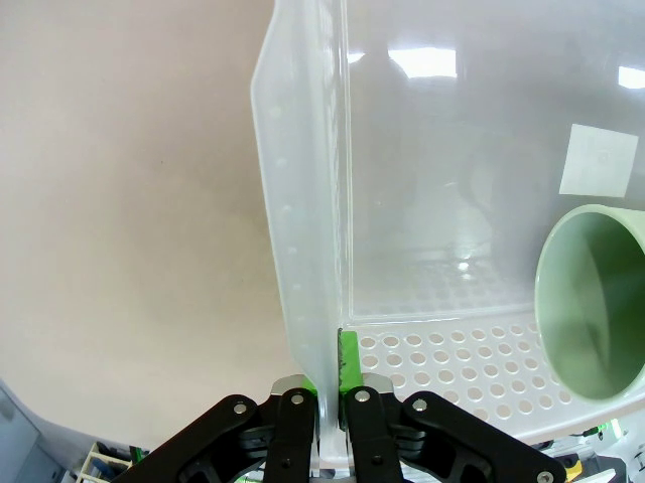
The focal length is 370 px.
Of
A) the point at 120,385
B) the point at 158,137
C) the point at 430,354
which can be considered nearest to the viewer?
the point at 158,137

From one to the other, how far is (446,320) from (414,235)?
0.060 metres

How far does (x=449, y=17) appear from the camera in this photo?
12.3 centimetres

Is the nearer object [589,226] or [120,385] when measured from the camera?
[589,226]

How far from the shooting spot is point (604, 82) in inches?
5.08

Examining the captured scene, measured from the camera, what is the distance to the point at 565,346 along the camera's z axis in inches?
6.14

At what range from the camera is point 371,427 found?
3.40 inches

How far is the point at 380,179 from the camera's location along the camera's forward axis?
0.546 feet

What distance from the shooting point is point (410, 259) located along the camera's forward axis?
0.189 meters

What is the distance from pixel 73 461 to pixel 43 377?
413.9 cm

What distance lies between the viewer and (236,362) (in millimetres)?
236

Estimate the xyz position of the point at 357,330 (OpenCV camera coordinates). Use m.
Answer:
(0.020, 0.049, 0.207)

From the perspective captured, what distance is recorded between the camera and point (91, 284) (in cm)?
21.2

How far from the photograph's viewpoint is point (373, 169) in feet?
0.538

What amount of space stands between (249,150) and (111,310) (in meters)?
0.157

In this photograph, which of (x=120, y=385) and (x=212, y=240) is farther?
(x=120, y=385)

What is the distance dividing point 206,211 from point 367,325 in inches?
4.38

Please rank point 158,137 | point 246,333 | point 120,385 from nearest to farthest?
1. point 158,137
2. point 246,333
3. point 120,385

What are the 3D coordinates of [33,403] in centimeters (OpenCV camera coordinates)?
(-37.7, 20.5, 33.7)

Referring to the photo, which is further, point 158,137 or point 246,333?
point 246,333

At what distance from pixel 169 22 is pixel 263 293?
0.486ft

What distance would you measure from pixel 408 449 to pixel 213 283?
145mm

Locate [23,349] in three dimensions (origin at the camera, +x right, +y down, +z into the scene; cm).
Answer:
(-30.4, 10.5, 27.2)
